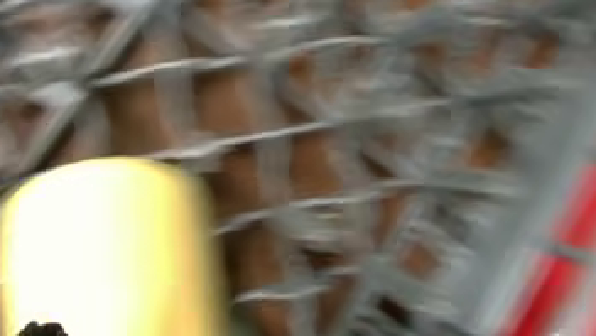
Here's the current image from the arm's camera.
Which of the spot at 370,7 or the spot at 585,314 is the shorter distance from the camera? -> the spot at 585,314
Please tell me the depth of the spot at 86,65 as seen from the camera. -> 0.244 metres
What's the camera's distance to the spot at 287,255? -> 0.280 metres
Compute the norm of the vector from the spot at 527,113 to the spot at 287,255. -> 0.153 metres
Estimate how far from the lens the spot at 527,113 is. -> 0.295 metres
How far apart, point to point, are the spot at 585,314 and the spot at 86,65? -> 0.232 metres
